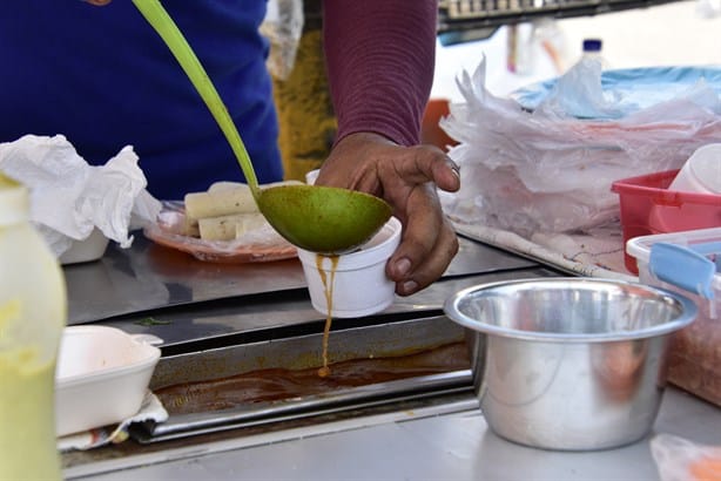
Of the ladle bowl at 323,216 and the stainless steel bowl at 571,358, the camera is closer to the stainless steel bowl.
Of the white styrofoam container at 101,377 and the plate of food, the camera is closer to the white styrofoam container.
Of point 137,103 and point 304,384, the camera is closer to point 304,384.
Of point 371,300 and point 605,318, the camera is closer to point 605,318.
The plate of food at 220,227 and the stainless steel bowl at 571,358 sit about 658 mm from each other.
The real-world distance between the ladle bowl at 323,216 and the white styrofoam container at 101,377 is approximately 262 mm.
